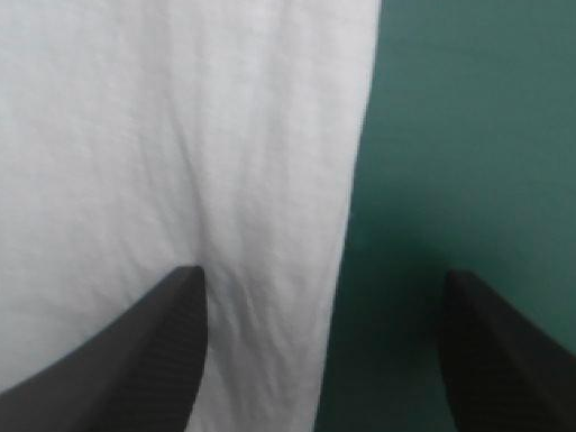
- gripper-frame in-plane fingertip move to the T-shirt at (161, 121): 3 cm left / 4 cm up.
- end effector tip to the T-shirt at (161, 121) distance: 5 cm.
